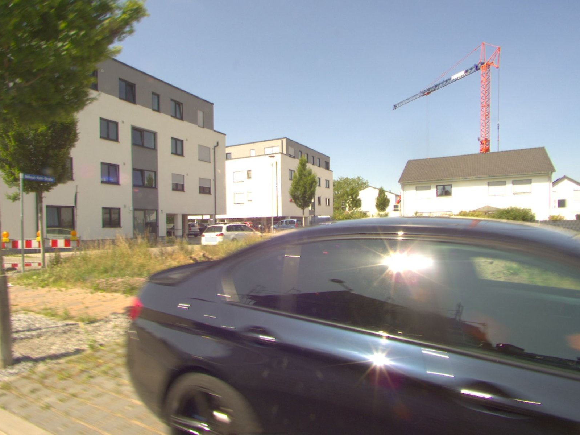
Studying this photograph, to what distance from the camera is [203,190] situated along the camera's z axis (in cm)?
3192

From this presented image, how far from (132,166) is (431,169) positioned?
111 feet

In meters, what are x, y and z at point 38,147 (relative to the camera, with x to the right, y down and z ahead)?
(-7.87, -2.12, 10.68)

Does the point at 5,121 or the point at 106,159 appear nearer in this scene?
the point at 5,121

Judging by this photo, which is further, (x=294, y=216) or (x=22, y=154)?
(x=294, y=216)

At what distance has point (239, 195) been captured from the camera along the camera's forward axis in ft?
158

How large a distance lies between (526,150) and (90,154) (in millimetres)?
44550

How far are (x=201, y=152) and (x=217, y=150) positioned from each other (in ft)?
7.48

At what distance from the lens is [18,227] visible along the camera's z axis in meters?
18.2

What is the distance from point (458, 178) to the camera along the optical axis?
3921 centimetres

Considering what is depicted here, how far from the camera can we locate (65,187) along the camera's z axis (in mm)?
20455

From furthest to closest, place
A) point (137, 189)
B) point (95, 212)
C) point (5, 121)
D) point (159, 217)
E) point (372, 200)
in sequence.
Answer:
point (372, 200)
point (159, 217)
point (137, 189)
point (95, 212)
point (5, 121)

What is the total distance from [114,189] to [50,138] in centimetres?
1338

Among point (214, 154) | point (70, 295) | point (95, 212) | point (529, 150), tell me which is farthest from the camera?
point (529, 150)

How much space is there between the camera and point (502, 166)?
39731mm

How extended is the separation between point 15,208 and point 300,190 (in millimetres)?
18662

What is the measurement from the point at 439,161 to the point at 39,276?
45.2 metres

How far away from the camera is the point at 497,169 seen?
3918 centimetres

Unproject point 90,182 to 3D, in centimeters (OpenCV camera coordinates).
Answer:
(-1271, -216, 2189)

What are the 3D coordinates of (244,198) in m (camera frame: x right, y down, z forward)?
(-6.25, -2.46, 47.75)

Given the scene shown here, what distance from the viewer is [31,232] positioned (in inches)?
738

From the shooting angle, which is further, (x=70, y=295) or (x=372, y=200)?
(x=372, y=200)

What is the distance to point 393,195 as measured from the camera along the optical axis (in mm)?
67280
